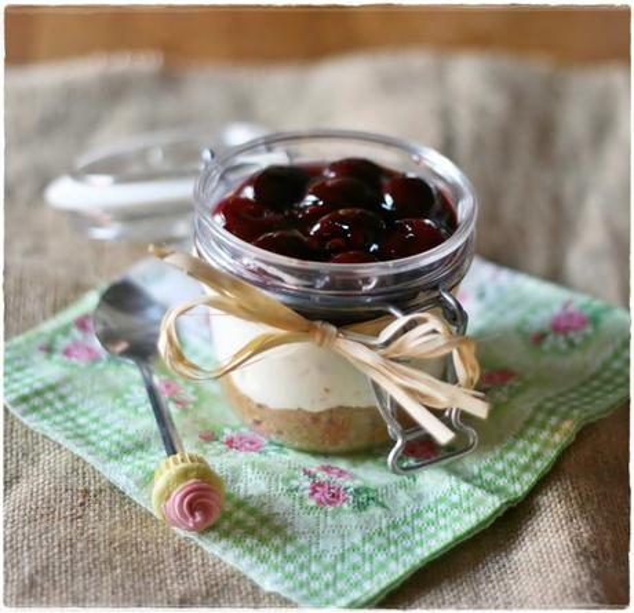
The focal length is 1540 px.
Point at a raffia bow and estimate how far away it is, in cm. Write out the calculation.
Position in the image: (338, 342)
Opposite edges: (150, 251), (487, 402)
Span in the image = sqrt((487 - 150)^2 + (402 - 251)^2) = 369 px
Physical span: about 10.5 cm
Depth = focal length * physical span / span in the image = 1540 * 10.5 / 369 = 43.8 cm
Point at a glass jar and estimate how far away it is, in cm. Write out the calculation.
Position in the image: (323, 292)
Opposite edges: (292, 447), (359, 132)
Span in the image = sqrt((359 - 292)^2 + (447 - 132)^2) = 322 px
Physical span: about 9.7 cm
Depth = focal length * physical span / span in the image = 1540 * 9.7 / 322 = 46.4 cm
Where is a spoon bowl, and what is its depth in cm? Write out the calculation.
Position in the image: (128, 321)
Opposite edges: (119, 281), (138, 361)
Span in the image = sqrt((138 - 119)^2 + (361 - 281)^2) = 82 px
Physical span: about 2.8 cm
Depth = focal length * physical span / span in the image = 1540 * 2.8 / 82 = 52.6 cm
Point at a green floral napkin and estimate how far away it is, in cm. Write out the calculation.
Position in the image: (335, 496)
Opposite edges: (15, 413), (627, 391)
Span in the image = sqrt((627 - 15)^2 + (413 - 391)^2) = 612 px
Physical span: about 19.0 cm
Depth = focal length * physical span / span in the image = 1540 * 19.0 / 612 = 47.8 cm
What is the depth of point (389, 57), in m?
0.699
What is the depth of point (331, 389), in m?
0.461
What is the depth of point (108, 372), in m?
0.508
